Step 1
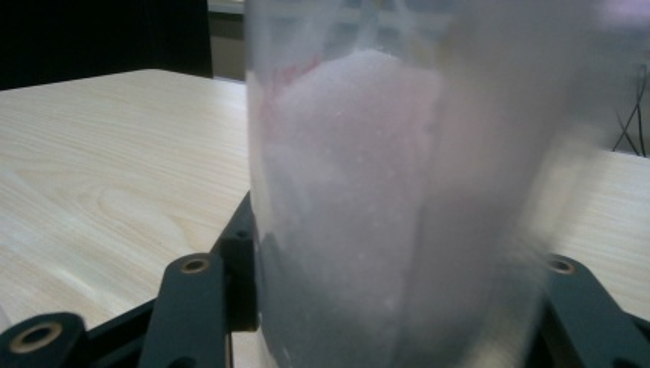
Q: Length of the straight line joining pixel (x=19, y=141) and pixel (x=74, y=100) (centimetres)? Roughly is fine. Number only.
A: 15
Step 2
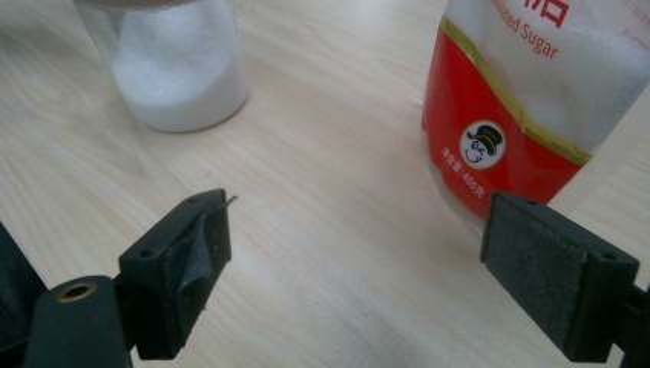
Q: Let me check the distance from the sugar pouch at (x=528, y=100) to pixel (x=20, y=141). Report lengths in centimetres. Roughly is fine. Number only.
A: 27
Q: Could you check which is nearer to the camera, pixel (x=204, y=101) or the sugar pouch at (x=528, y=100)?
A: sugar pouch at (x=528, y=100)
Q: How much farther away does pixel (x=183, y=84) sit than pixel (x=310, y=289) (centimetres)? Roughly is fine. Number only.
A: 4
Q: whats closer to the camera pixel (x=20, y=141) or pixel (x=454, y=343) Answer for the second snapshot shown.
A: pixel (x=454, y=343)
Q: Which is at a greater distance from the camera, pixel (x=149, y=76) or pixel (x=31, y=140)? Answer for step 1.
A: pixel (x=149, y=76)
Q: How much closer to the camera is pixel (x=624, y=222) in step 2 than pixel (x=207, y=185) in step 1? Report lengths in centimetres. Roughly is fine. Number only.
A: 9
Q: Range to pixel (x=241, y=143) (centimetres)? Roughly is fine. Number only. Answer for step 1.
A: 35
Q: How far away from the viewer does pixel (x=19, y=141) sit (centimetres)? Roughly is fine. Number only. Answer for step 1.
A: 32
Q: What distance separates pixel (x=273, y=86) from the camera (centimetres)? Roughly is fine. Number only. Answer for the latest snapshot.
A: 24
